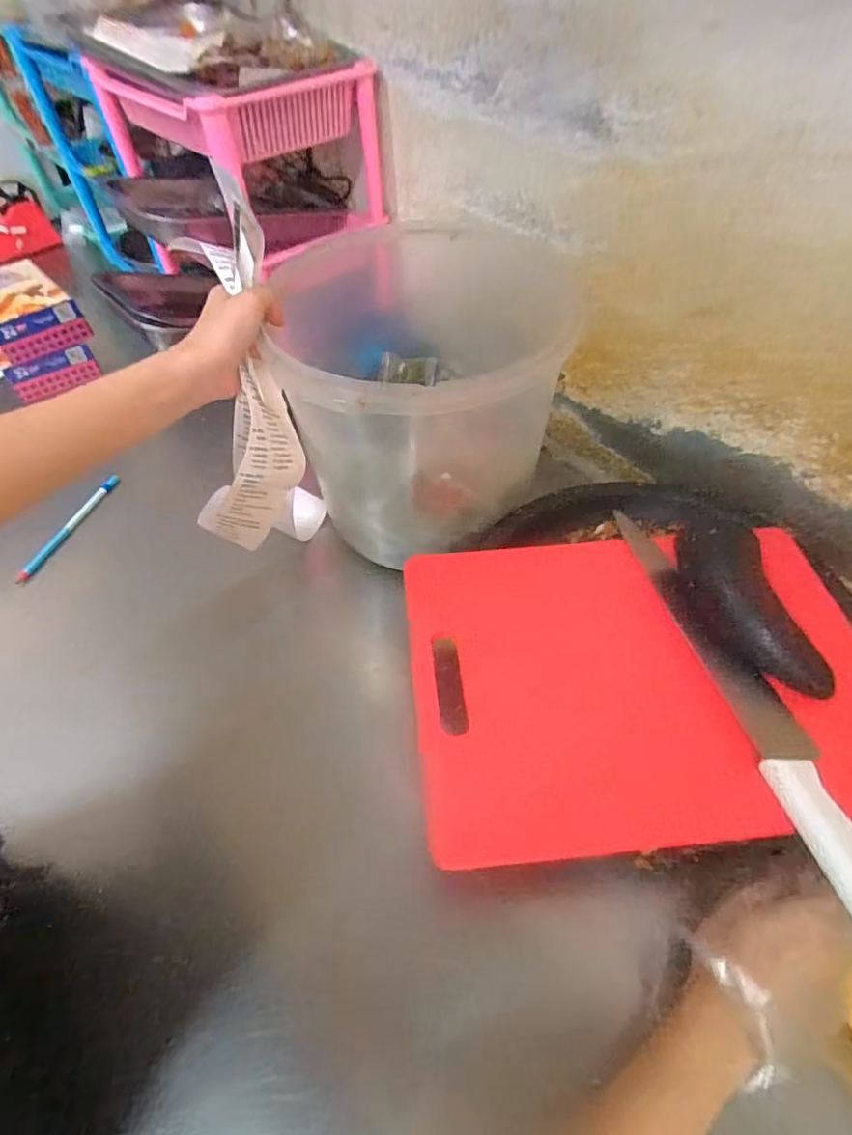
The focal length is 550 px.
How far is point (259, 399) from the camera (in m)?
0.42
